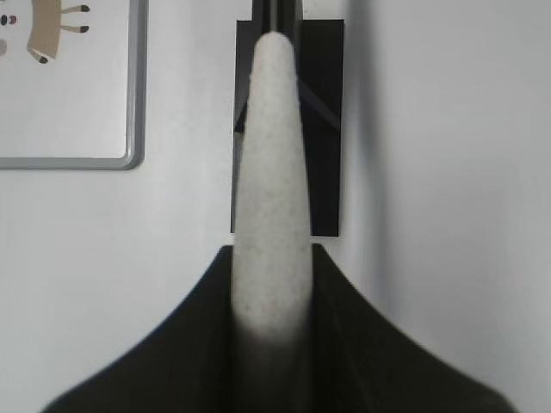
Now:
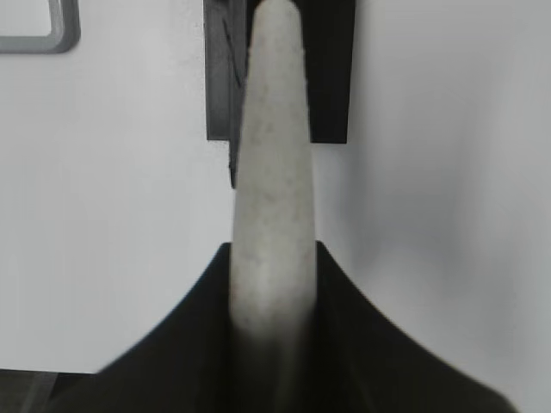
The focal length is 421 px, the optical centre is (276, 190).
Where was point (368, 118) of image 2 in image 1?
[355, 217]
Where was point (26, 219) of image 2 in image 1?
[81, 298]
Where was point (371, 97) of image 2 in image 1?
[356, 202]
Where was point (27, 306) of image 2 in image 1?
[68, 377]
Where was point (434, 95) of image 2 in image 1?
[404, 200]
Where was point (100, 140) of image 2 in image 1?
[148, 233]
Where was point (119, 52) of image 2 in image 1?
[170, 169]
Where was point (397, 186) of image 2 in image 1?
[382, 272]
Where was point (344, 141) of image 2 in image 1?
[337, 235]
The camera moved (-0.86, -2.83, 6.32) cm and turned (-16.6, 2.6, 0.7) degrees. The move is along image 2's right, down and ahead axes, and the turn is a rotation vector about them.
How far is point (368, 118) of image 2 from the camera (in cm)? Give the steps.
Match in image 1: (355, 217)
Lens distortion: small
Corrected for the turn = (355, 217) rotated by (16.6, -2.6, -0.7) degrees = (336, 93)
Disparity in x = 336 - 368 = -32 px
Pixels from centre = 336 - 276 = 60 px
Depth = (focal length * move right - pixels from centre * move ahead) / disparity = (421 * (-0.86) - 60 * 6.32) / (-32) = (-362.06 - 379.2) / (-32) = -741.26 / (-32) = 23.2 cm
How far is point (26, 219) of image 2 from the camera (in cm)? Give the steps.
Match in image 1: (81, 298)
Lens distortion: small
Corrected for the turn = (81, 298) rotated by (16.6, -2.6, -0.7) degrees = (65, 177)
Disparity in y = 177 - 219 = -42 px
Pixels from centre = 177 - 190 = -13 px
Depth = (focal length * move down - pixels from centre * move ahead) / disparity = (421 * (-2.83) - (-13) * 6.32) / (-42) = (-1191.43 - (-82.16)) / (-42) = -1109.27 / (-42) = 26.4 cm
